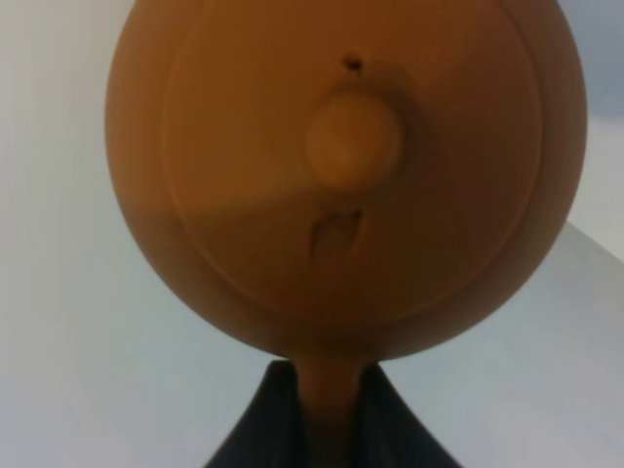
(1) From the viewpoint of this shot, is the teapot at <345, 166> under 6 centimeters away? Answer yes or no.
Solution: no
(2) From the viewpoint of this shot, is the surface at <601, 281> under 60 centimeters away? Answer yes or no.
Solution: yes
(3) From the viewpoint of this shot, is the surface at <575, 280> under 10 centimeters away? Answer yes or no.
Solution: no
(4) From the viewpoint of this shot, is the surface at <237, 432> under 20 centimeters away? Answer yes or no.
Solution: yes
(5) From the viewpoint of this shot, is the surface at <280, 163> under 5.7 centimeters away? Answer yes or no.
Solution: no
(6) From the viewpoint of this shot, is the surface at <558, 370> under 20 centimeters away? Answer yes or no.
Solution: no
